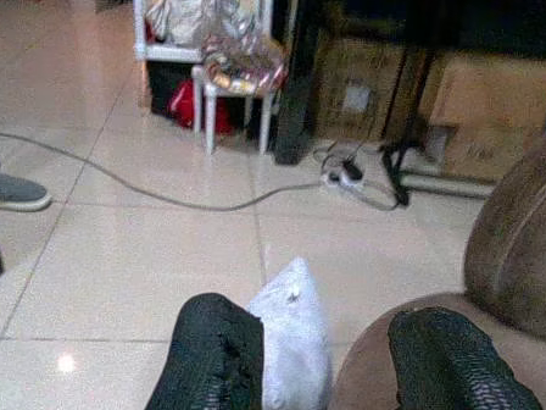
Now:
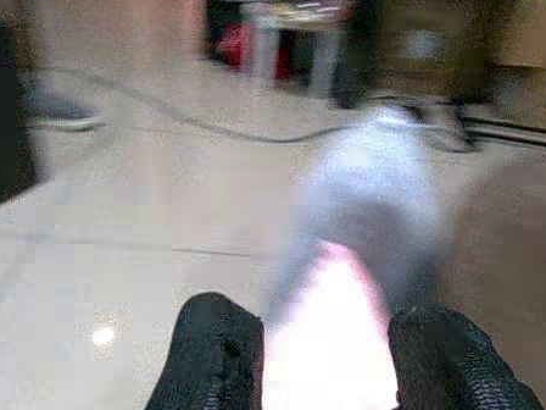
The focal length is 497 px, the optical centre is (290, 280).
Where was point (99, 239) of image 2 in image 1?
[59, 335]
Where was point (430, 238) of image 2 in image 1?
[317, 405]
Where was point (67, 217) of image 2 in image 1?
[28, 313]
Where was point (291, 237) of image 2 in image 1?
hidden
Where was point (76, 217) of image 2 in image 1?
[36, 312]
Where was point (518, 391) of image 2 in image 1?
on the gripper
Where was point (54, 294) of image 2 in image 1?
[21, 397]
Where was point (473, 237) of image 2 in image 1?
out of view
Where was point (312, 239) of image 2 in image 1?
out of view
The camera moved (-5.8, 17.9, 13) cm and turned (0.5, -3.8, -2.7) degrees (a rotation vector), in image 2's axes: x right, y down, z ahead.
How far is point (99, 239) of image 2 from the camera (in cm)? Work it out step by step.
Match in image 1: (59, 335)
Lens distortion: small
Without the rotation = (59, 335) rotated by (-0.5, 3.8, 2.7) degrees = (95, 328)
Shift in y = 328 - 239 = 89 px
Pixels from centre = 328 - 280 = 48 px
Depth = (focal length * move down - pixels from centre * move ahead) / shift = (497 * 17.9 - 48 * 13) / 89 = (8896.3 - 624) / 89 = 8272.3 / 89 = 92.9 cm
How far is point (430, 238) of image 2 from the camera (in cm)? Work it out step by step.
Match in image 1: (317, 405)
Lens distortion: small
Without the rotation = (317, 405) rotated by (-0.5, 3.8, 2.7) degrees = (344, 412)
Shift in y = 412 - 238 = 174 px
Pixels from centre = 412 - 280 = 132 px
Depth = (focal length * move down - pixels from centre * move ahead) / shift = (497 * 17.9 - 132 * 13) / 174 = (8896.3 - 1716) / 174 = 7180.3 / 174 = 41.3 cm
